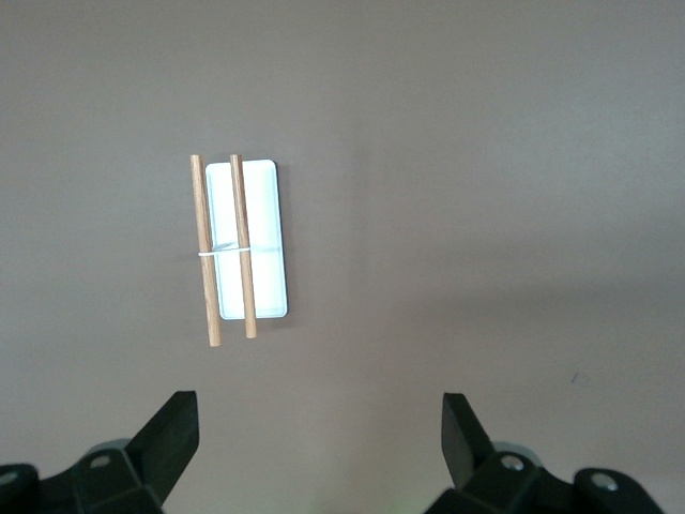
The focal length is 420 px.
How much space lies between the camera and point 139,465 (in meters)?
0.114

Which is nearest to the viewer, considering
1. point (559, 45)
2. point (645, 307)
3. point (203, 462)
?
point (559, 45)

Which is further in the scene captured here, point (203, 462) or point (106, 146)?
point (203, 462)

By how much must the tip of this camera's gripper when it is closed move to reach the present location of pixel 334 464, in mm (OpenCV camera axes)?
(-9, 274, 521)

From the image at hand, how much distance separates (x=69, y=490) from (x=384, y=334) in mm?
571

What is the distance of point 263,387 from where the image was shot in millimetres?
674

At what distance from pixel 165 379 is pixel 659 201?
32.25 inches

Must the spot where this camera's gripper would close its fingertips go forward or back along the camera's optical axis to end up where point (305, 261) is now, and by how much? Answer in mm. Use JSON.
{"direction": "forward", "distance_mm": 481}

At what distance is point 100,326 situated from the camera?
674mm

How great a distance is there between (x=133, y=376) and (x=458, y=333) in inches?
21.07

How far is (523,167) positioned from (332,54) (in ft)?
1.081

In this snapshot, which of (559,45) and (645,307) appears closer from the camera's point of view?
(559,45)

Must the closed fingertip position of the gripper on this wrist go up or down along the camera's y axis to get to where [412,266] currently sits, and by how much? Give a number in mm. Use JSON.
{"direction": "up", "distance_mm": 55}

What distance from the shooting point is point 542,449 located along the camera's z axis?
0.667 m

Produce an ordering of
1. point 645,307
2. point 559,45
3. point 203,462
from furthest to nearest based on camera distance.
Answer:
1. point 203,462
2. point 645,307
3. point 559,45

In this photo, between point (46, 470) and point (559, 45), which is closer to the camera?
point (559, 45)

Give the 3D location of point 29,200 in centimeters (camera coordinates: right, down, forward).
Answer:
(-50.2, -9.7, 65.2)

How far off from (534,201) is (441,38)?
0.277 metres

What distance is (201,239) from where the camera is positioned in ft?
1.685

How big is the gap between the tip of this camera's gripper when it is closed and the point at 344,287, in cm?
48.4

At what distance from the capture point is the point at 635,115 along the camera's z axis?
600 mm

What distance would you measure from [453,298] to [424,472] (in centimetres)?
29.6

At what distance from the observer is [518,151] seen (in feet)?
2.010

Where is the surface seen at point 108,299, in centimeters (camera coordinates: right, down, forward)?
(-38.4, 6.1, 66.7)

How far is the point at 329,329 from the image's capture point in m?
0.658

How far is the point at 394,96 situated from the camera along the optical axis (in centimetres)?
61.1

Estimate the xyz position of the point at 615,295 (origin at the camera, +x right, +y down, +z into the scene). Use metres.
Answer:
(0.415, 0.051, 0.632)
